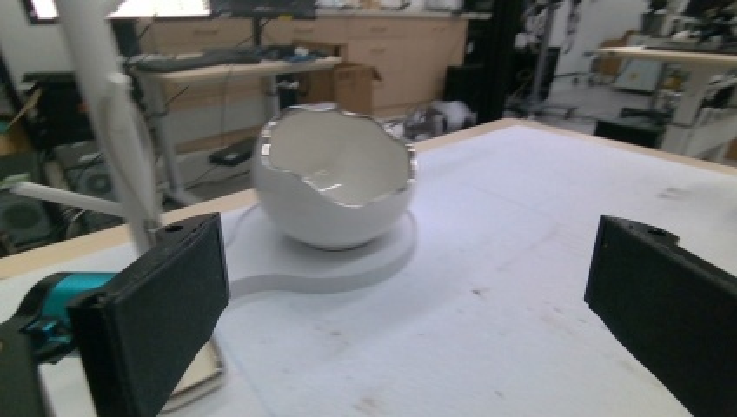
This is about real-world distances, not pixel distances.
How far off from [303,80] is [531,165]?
6.095ft

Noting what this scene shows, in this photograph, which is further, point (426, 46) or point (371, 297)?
point (426, 46)

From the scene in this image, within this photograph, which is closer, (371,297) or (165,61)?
(371,297)

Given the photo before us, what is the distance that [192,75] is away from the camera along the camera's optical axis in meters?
1.33

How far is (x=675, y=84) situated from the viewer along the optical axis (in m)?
3.75

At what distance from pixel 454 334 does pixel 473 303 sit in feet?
0.13

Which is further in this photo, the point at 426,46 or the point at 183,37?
the point at 426,46

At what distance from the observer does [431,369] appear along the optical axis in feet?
0.75

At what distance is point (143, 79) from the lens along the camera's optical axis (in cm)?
137.2

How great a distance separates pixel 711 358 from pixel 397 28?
3.36 metres

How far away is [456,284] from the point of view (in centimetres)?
30.5

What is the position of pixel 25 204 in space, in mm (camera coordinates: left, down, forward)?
(1137, -15, 1239)

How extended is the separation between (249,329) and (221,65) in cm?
151.6

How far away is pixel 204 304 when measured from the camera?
8.0 cm

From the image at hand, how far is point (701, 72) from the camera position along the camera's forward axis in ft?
5.78

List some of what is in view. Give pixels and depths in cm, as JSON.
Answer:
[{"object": "stand", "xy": [113, 122], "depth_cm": 19.7}, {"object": "bowl", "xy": [334, 186], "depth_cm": 35.7}]

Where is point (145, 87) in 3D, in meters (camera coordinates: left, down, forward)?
(0.937, -0.507, 1.569)

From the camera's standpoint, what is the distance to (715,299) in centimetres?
6.1
